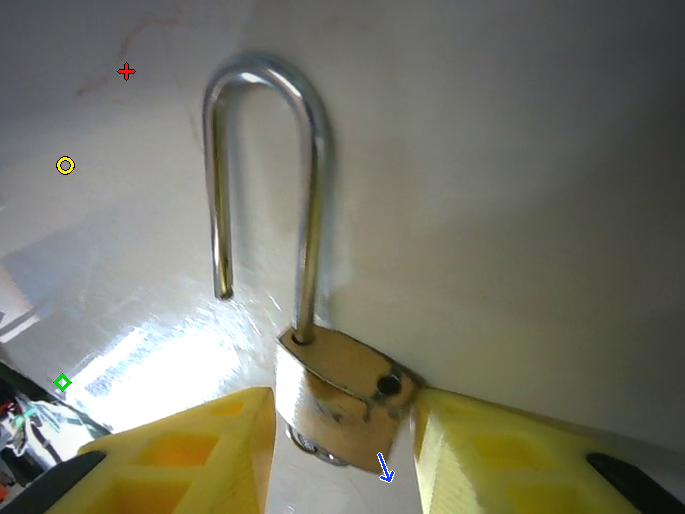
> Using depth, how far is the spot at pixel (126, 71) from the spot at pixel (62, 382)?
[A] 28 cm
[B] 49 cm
[A]
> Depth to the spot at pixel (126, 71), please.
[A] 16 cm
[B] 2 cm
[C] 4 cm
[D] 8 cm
[D]
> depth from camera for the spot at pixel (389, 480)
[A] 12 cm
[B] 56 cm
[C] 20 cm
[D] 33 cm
[A]
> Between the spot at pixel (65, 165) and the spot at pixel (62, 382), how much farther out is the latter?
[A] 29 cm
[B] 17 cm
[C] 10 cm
[B]
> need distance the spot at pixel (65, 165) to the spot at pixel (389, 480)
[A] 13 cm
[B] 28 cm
[A]
